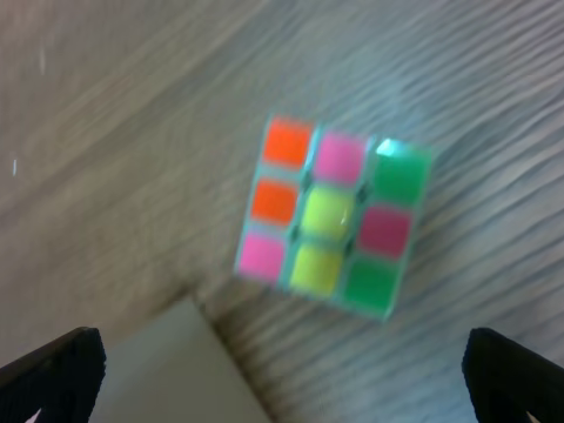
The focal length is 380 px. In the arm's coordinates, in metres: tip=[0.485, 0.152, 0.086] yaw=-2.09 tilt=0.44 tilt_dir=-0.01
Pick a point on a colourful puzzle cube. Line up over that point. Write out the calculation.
Colourful puzzle cube: pixel (340, 186)
Spot straight below the gripper: (320, 272)
Gap right in the image ≈ 0.013 m
Gap up in the image ≈ 0.041 m
Image right, in the arm's axes = (cos(yaw), sin(yaw)) = (cos(-2.09), sin(-2.09)) = (-0.496, -0.868)
Image up, in the arm's axes = (-sin(yaw), cos(yaw)) = (0.868, -0.496)
Move = gap right × image right + gap up × image up = 0.013 × (-0.496, -0.868) + 0.041 × (0.868, -0.496) = (0.029, -0.032) m
Goal = tip + move = (0.485, 0.152) + (0.029, -0.032) = (0.514, 0.120) m
Distance to move = √(0.029² + (-0.032)²) = 0.043 m
Lined up to begin with (within 0.02 m)? 0.043 ≥ 0.02, so no
